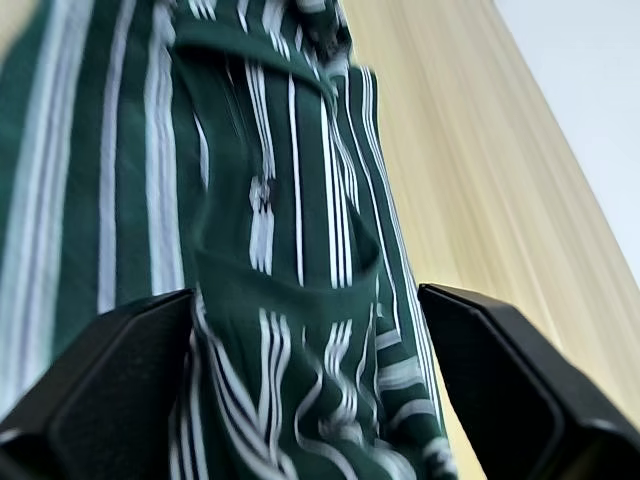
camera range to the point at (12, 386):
3.6 inches.
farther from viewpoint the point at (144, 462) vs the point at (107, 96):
The point at (107, 96).
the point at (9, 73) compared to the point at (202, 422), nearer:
The point at (202, 422).
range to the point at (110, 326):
2.6 inches.
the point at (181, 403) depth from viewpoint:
3.2 inches.
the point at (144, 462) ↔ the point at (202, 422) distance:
0.6 inches.
